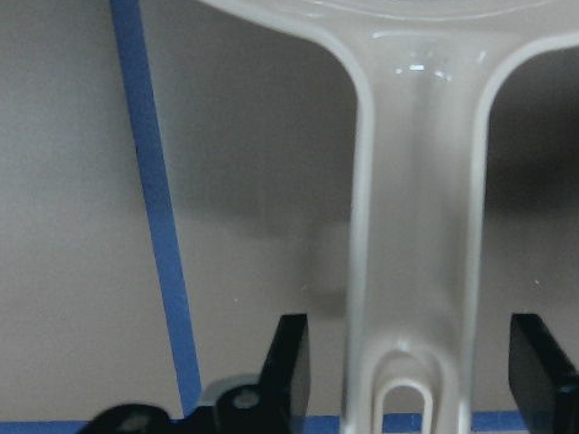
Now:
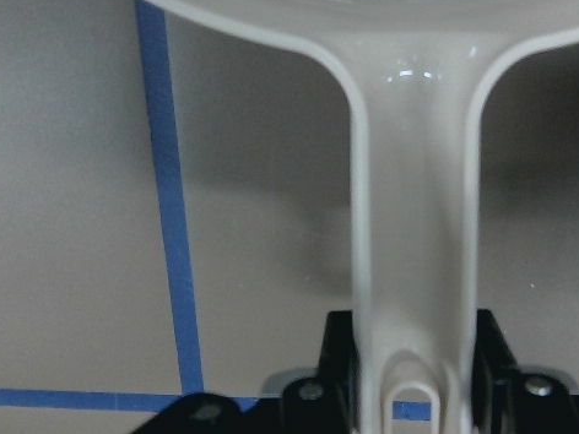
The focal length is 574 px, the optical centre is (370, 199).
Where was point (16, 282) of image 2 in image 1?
[10, 309]
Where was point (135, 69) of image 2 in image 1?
[117, 83]
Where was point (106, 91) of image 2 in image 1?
[89, 108]
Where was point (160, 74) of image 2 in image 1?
[142, 87]
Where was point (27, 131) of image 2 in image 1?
[13, 154]
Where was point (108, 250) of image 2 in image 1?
[100, 271]
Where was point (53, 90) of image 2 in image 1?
[36, 110]
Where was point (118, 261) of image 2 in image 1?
[111, 282]
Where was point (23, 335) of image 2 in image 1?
[20, 364]
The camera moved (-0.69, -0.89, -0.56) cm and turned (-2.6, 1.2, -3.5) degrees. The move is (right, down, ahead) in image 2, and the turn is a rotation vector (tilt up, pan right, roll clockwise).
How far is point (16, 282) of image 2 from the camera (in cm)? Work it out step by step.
In image 1: (10, 309)
Lens distortion: small
With the camera's turn undone = (10, 309) rotated by (2.6, -1.2, 3.5) degrees = (-10, 261)
Disparity in x = -10 - 16 = -26 px
Pixels from centre = -10 - 370 = -380 px
Depth = (focal length · move right - pixels from centre · move ahead) / disparity = (574 · (-0.69) - (-380) · (-0.56)) / (-26) = (-396.06 - 212.8) / (-26) = -608.86 / (-26) = 23.4 cm
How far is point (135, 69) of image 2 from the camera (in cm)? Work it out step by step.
In image 1: (117, 83)
Lens distortion: small
With the camera's turn undone = (117, 83) rotated by (2.6, -1.2, 3.5) degrees = (108, 38)
Disparity in y = 38 - 69 = -31 px
Pixels from centre = 38 - 199 = -161 px
Depth = (focal length · move down - pixels from centre · move ahead) / disparity = (574 · (-0.89) - (-161) · (-0.56)) / (-31) = (-510.86 - 90.16) / (-31) = -601.02 / (-31) = 19.4 cm
